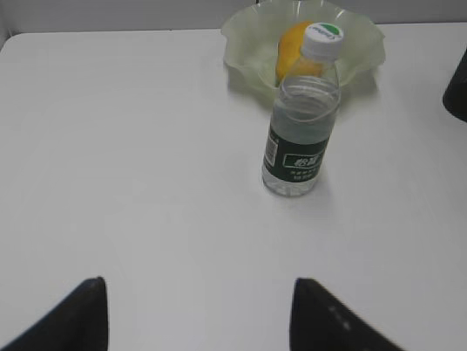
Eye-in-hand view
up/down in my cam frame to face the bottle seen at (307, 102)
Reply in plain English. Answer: The gripper, to aim squarely at the bottle seen at (307, 102), must move in the image up.
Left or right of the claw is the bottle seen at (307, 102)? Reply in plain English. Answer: Relative to the gripper, the bottle seen at (307, 102) is on the right.
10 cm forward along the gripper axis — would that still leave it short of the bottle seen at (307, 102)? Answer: Yes
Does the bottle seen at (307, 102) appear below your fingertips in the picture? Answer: No.
